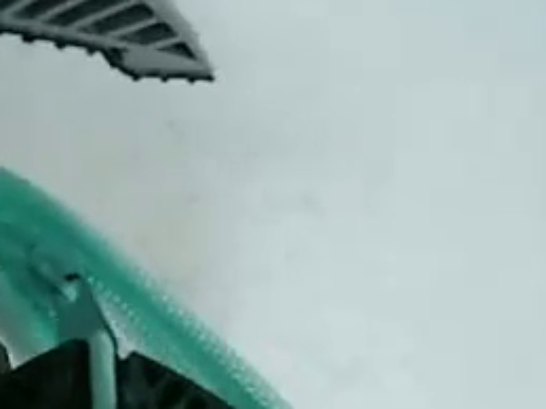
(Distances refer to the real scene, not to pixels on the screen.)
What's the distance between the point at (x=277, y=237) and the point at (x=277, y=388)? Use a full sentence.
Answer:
The segment joining the point at (x=277, y=237) and the point at (x=277, y=388) has a length of 6.5 cm.
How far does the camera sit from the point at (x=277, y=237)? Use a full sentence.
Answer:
The distance between the camera and the point at (x=277, y=237) comes out to 41.4 cm.
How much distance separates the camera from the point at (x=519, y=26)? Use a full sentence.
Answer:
The depth at the point at (x=519, y=26) is 51.7 cm.
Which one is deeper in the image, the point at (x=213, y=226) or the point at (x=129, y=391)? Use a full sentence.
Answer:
Of the point at (x=129, y=391) and the point at (x=213, y=226), the camera is farther from the point at (x=213, y=226).
